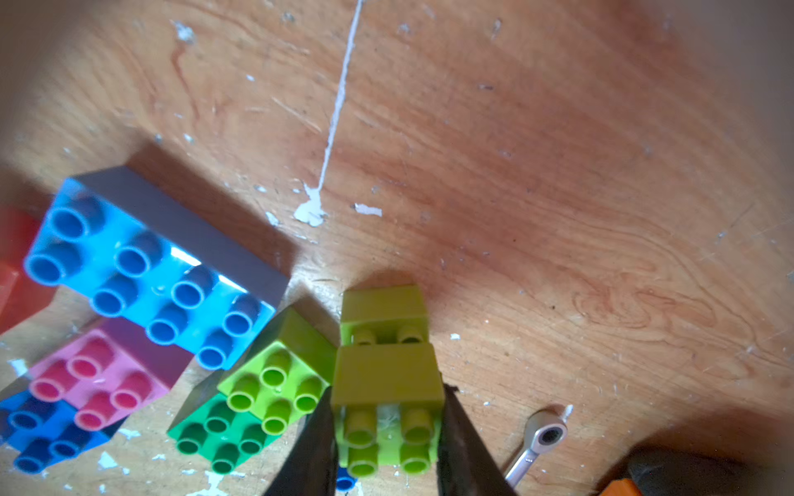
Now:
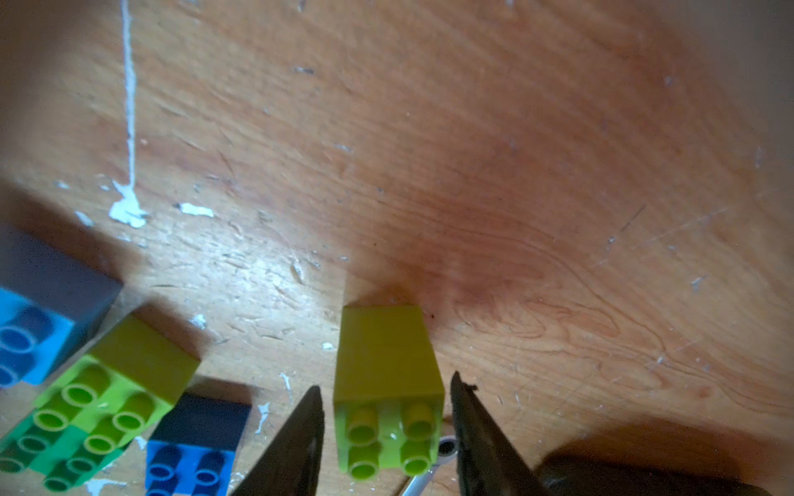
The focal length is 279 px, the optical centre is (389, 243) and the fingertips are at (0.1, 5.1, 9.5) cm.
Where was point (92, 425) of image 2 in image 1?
[264, 409]
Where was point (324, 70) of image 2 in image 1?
[502, 87]
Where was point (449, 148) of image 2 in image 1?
[594, 153]
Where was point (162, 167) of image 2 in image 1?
[348, 172]
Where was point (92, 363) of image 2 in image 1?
[281, 348]
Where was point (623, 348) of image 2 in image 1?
[717, 338]
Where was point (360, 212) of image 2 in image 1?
[508, 211]
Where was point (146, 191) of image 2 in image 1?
[330, 194]
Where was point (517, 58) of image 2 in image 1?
[663, 74]
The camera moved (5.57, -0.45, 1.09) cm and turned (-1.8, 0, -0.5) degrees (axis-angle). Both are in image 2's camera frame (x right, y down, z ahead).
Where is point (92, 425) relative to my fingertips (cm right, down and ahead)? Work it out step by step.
Same point in image 1: (264, 409)
Lens distortion: small
Without the rotation = (264, 409) rotated by (1.8, 0, 0.5) degrees = (265, 396)
Parallax in x = 265 - 92 = 173 px
Pixels from centre = 265 - 389 = -124 px
Depth = (focal length · move right - pixels from centre · move ahead) / parallax = (279 · 5.57 - (-124) · 1.09) / 173 = (1554.03 - (-135.16)) / 173 = 1689.19 / 173 = 9.8 cm
Right of the camera ≈ -10.5 cm
Down from the camera ≈ 6.0 cm
From the fingertips = (right, down, depth) - fingertips = (-10.5, 6.0, 9.8) - (0.1, 5.1, 9.5) = (-10.6, 0.9, 0.3) cm
Between the fingers? no
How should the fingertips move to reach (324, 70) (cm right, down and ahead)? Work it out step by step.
Same point in image 1: (502, 87)
Lens distortion: small
Without the rotation = (502, 87) rotated by (1.8, 0, 0.5) degrees = (505, 76)
Parallax in x = 505 - 324 = 181 px
Pixels from centre = 505 - 389 = 116 px
Depth = (focal length · move right - pixels from centre · move ahead) / parallax = (279 · 5.57 - 116 · 1.09) / 181 = (1554.03 - 126.44) / 181 = 1427.59 / 181 = 7.9 cm
Right of the camera ≈ -1.8 cm
Down from the camera ≈ -4.5 cm
From the fingertips = (right, down, depth) - fingertips = (-1.8, -4.5, 7.9) - (0.1, 5.1, 9.5) = (-1.9, -9.6, -1.6) cm
Between the fingers? no
